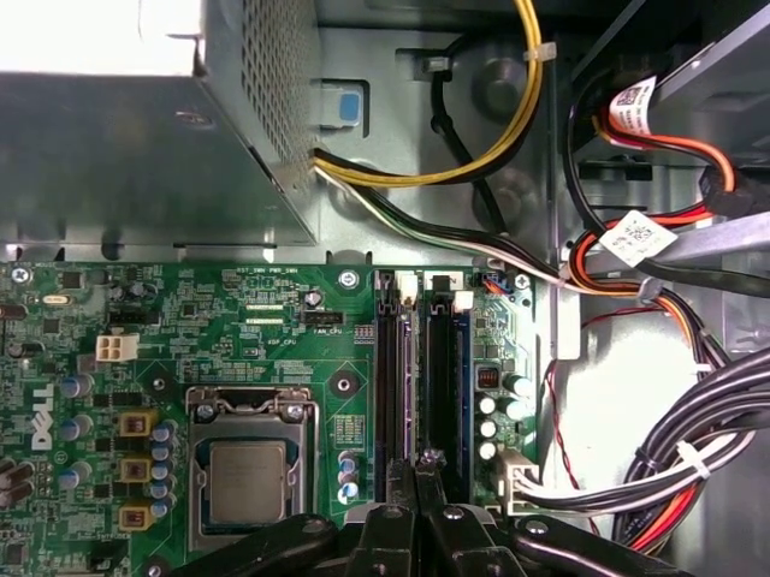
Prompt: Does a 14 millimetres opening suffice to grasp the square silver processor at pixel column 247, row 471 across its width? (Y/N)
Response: N

